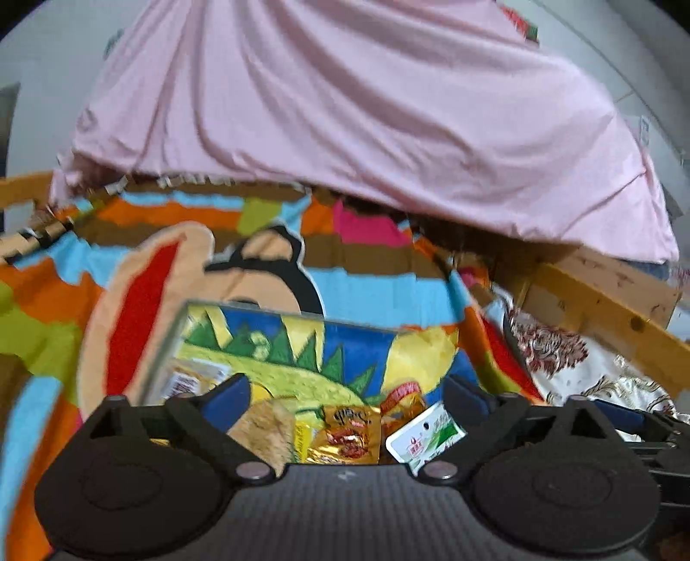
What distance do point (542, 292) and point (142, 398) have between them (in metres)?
0.742

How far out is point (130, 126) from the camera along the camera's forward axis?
0.510 meters

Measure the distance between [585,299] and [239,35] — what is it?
962mm

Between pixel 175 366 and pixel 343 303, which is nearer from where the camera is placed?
pixel 175 366

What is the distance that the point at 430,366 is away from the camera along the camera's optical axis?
15.83 inches

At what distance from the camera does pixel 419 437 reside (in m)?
0.266

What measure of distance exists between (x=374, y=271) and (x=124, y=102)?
680mm

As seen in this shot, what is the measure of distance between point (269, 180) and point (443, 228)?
0.426 m

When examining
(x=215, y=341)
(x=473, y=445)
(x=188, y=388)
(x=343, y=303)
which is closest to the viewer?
(x=473, y=445)

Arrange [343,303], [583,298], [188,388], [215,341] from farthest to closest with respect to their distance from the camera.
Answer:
[583,298] > [343,303] > [215,341] > [188,388]

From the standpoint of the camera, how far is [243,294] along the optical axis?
15.89 inches

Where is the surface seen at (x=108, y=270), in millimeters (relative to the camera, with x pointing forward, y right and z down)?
(337, -317, -39)

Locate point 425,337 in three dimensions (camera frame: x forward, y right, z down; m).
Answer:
(0.422, 0.106, 0.050)

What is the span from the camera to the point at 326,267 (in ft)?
1.529

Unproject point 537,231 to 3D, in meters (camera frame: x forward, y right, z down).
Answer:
(0.563, 0.389, -0.140)

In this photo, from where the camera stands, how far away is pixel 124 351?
287 millimetres

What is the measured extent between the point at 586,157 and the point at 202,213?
0.783m

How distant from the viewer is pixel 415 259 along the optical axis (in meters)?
0.536

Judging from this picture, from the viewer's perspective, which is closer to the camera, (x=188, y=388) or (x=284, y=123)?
(x=188, y=388)

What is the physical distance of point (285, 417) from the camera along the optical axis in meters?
0.246

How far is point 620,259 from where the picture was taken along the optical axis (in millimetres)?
515

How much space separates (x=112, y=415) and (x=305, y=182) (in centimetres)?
54.5

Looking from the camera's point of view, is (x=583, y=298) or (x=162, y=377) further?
(x=583, y=298)
